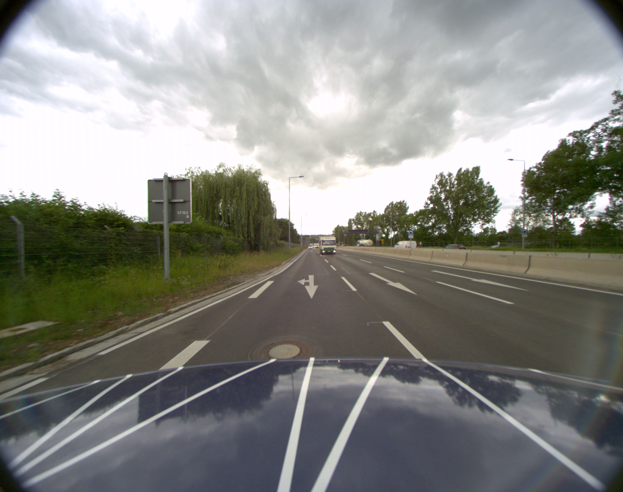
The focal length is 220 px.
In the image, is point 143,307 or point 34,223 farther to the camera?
point 34,223

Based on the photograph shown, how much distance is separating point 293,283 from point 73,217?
8216 millimetres

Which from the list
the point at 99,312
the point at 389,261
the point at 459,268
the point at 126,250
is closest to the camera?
the point at 99,312

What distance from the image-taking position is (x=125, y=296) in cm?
621

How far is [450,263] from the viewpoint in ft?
44.0

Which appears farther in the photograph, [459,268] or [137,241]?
[459,268]

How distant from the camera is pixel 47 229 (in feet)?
22.9

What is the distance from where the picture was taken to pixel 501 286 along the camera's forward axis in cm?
740

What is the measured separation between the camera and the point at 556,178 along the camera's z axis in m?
17.8

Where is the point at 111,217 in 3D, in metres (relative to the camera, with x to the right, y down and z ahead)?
(-8.37, -1.27, 9.10)

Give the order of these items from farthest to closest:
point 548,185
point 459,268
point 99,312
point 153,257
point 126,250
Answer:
point 548,185
point 459,268
point 153,257
point 126,250
point 99,312

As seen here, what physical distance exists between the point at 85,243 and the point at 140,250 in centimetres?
205

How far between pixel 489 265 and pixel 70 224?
679 inches

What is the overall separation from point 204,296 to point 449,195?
53.2 metres

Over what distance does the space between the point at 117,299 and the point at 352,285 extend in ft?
24.3

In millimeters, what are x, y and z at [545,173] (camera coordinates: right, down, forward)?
(21019, -6773, 19778)

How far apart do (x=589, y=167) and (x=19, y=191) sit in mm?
32093

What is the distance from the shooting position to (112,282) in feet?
22.6

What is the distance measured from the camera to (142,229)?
35.8ft

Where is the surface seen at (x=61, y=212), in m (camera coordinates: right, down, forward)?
(-7.83, -1.13, 6.80)

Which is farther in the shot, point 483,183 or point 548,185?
point 483,183

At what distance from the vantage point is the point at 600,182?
1634 cm

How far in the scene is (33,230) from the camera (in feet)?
20.0
